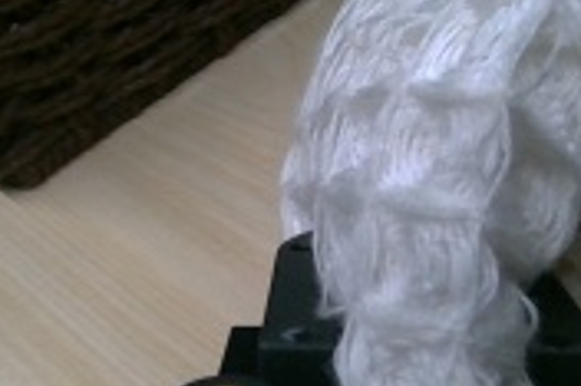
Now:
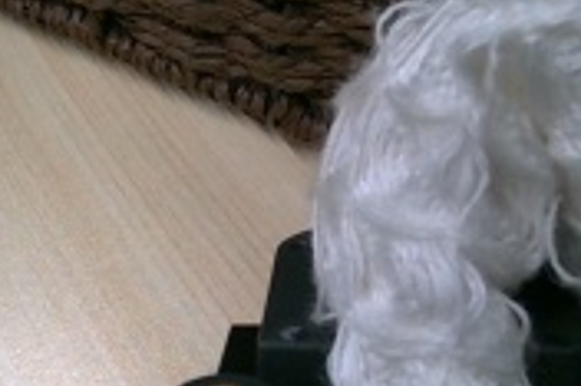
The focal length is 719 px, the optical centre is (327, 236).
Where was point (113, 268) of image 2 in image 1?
out of view
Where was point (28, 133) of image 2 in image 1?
out of view
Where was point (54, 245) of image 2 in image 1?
out of view
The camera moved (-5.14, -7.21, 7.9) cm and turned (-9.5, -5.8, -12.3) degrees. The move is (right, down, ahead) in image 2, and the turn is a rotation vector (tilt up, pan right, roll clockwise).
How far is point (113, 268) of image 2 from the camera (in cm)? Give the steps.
Same point in image 1: out of view, so can't triangulate
Depth ≈ 13.9 cm
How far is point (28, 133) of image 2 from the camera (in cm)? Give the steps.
Same point in image 1: out of view, so can't triangulate
Depth ≈ 15.6 cm
